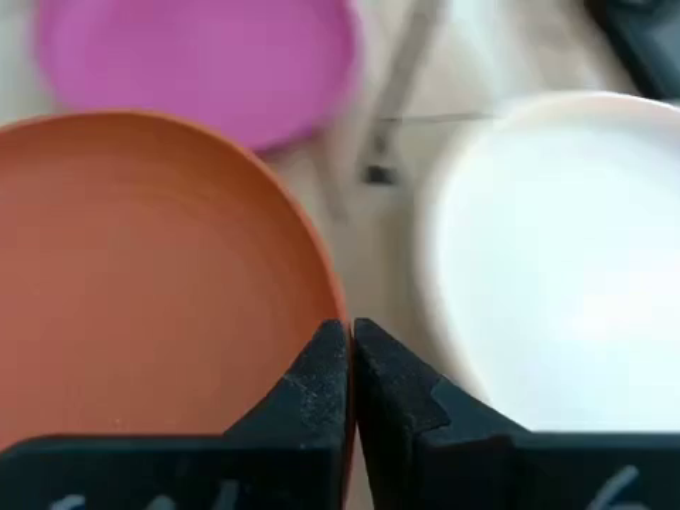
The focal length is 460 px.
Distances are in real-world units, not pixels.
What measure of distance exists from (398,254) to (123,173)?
0.145 m

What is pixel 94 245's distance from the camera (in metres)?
0.168

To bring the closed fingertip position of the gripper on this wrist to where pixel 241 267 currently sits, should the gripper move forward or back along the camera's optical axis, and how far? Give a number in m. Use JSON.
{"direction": "forward", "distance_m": 0.051}

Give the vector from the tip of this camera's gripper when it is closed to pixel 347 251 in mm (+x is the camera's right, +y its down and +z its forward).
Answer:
(1, -21, 143)

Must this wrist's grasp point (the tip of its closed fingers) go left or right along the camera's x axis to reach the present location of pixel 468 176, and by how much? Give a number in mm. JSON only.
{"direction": "right", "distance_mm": 53}

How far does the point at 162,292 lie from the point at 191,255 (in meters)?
0.017

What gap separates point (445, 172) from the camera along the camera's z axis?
0.199 m

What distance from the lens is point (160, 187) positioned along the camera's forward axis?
174mm

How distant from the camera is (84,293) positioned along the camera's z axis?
16.1 centimetres

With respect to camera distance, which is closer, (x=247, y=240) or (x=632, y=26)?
(x=247, y=240)

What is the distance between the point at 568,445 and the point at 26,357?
17.2 cm

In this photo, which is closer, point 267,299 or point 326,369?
point 326,369

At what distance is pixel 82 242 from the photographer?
16.9 centimetres

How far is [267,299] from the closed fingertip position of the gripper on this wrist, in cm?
5.3

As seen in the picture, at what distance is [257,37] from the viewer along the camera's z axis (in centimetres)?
30.0

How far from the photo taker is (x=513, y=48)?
340 millimetres

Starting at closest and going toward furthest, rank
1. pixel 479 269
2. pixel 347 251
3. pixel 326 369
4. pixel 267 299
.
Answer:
pixel 326 369 < pixel 267 299 < pixel 479 269 < pixel 347 251

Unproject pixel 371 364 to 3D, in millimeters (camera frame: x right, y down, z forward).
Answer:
(5, 19, 82)

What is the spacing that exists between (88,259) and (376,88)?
0.688 feet

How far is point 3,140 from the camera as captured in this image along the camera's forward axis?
0.570ft

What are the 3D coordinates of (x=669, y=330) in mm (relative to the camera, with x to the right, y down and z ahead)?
(141, 33, 207)

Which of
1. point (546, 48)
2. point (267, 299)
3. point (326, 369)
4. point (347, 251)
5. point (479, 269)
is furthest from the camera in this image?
point (546, 48)

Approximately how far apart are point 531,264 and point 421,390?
15.2cm

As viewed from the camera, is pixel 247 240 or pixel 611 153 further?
pixel 611 153

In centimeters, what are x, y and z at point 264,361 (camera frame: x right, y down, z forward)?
(-2.4, 3.4, 14.6)

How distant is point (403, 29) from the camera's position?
330 mm

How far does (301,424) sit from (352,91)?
0.259 meters
